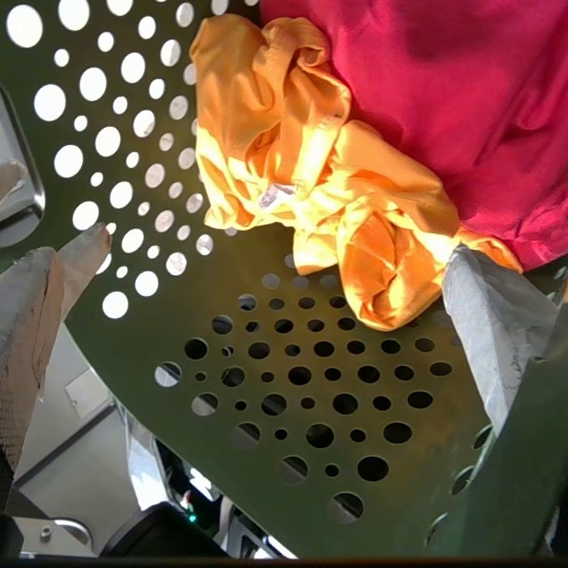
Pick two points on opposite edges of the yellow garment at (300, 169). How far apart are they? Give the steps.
True span: about 24.4 cm
Edges: (192, 44), (422, 311)
Span in pixels = sqrt((422 - 192)^2 + (311 - 44)^2) = 352 px
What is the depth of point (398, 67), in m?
0.243
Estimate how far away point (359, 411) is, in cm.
34.1
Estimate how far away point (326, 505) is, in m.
0.300
